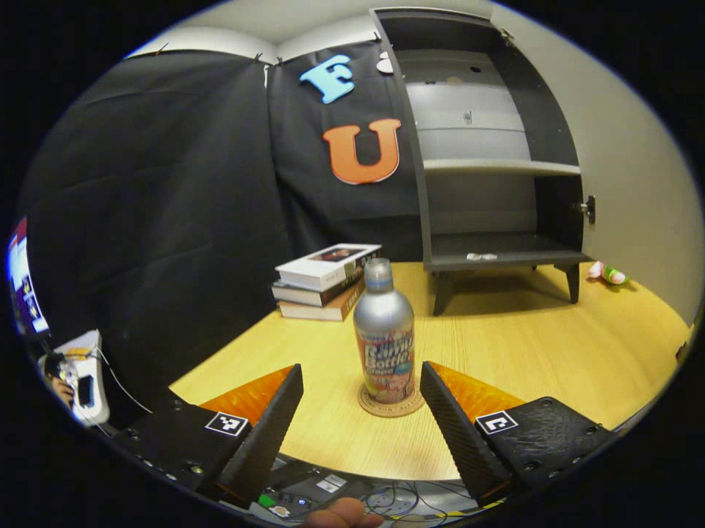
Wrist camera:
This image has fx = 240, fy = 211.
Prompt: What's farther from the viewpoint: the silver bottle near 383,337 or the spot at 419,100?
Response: The spot at 419,100

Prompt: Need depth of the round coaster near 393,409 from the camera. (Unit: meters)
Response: Around 0.237 meters

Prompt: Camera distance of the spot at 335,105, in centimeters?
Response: Around 76.7 centimeters

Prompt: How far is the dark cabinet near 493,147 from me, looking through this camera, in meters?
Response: Around 0.514 meters

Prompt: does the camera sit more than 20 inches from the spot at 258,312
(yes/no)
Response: Yes

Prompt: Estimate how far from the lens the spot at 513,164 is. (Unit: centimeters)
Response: Around 30.3 centimeters

